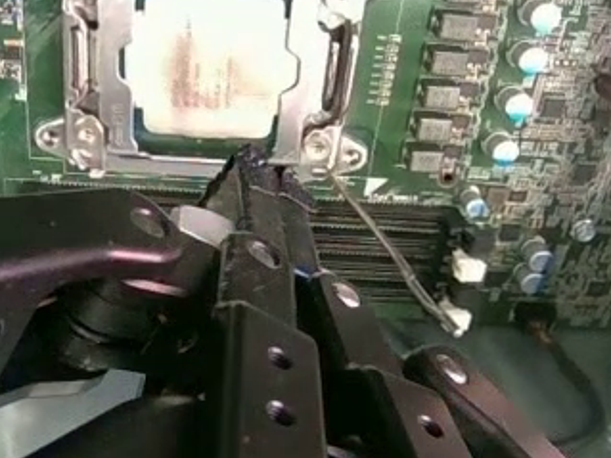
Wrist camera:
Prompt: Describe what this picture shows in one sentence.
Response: A black mechanical hand reaches over a green circuit board toward a square processor in a metal frame.

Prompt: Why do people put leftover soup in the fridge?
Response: The cold slows the growth of germs, so the soup stays safe to eat for longer.

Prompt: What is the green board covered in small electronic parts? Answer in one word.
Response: Motherboard

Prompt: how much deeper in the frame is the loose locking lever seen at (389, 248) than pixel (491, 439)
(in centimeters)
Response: The loose locking lever seen at (389, 248) sits 15.0 cm further back.

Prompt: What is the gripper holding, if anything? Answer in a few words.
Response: Nothing that can be clearly seen

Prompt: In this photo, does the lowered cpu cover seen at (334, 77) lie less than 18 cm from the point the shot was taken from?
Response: no

